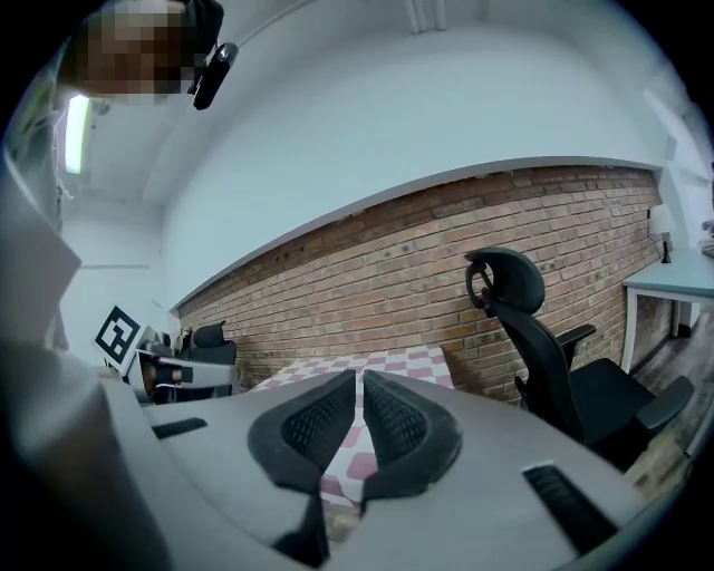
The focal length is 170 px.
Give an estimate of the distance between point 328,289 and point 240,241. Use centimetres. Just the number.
64.9
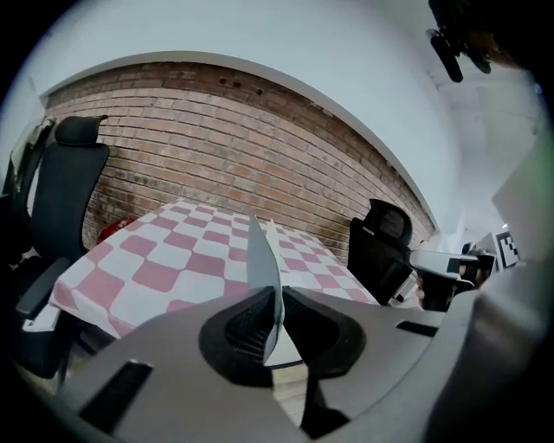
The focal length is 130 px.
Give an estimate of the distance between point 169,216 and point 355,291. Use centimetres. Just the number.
68.8
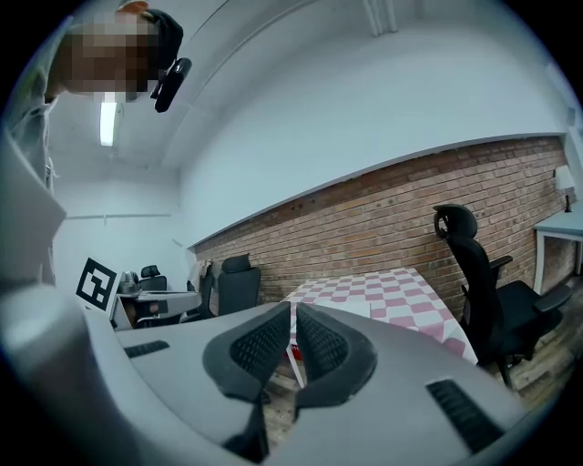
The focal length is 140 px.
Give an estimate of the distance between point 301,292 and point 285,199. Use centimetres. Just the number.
69.4
